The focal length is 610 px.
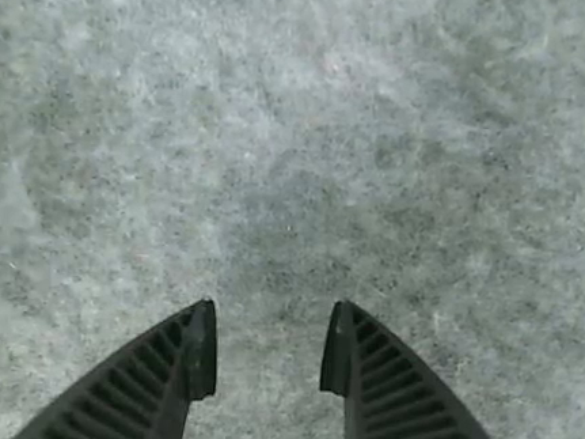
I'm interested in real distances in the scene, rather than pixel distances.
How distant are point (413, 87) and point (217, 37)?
0.05m

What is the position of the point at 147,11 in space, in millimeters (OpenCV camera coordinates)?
(-36, -51, 149)

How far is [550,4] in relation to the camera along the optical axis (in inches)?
6.44

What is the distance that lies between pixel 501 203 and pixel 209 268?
0.08 meters

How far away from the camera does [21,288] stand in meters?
0.15

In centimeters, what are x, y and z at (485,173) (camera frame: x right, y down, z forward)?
(4.9, -1.2, 16.3)

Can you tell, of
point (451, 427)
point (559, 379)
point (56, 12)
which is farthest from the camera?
point (559, 379)

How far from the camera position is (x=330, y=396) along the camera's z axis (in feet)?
0.52

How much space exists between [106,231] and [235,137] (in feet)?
0.13

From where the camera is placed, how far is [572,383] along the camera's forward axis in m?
0.17

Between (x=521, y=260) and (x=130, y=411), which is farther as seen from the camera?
(x=521, y=260)

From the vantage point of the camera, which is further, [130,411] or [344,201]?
[344,201]

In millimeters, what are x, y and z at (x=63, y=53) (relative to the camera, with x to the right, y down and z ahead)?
(-56, -40, 147)

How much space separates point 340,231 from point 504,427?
0.222 ft

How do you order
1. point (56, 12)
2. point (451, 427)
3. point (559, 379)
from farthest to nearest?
point (559, 379) > point (56, 12) > point (451, 427)

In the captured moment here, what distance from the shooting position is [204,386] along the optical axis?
0.382 ft

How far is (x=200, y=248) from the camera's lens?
0.15 meters

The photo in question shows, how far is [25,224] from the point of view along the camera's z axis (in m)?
0.15

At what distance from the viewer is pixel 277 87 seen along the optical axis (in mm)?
155

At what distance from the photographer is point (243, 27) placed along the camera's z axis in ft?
0.50

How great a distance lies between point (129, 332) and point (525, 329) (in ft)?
0.34
